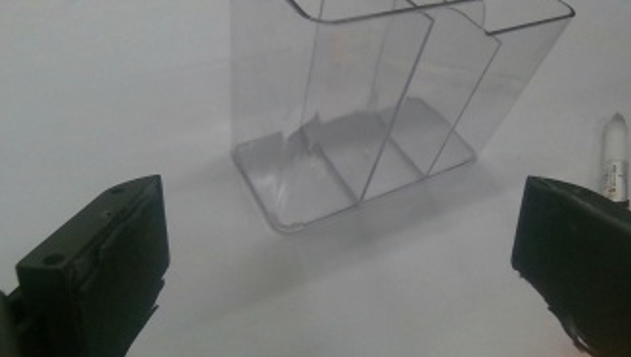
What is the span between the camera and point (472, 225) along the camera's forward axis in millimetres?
205

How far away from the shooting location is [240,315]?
0.516 feet

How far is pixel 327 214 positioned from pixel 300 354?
6.3 centimetres

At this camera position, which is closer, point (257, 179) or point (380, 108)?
point (380, 108)

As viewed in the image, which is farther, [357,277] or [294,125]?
[357,277]

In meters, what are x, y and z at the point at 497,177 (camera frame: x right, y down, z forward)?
(0.099, 0.000, 0.231)

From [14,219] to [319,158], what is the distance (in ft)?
0.429

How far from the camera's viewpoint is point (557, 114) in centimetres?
28.0

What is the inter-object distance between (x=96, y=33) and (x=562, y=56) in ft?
1.110

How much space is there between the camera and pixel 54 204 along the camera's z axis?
176 mm

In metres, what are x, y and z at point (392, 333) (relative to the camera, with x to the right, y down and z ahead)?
(0.030, 0.061, 0.163)

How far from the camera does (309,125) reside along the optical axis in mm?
134

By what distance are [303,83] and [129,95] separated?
0.483 feet

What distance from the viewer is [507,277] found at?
0.619 feet

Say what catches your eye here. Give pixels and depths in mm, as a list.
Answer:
- organizer [371,95]: 138 mm

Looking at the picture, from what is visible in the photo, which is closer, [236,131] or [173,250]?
[173,250]

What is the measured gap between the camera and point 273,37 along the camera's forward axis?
0.419ft

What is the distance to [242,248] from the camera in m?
0.177
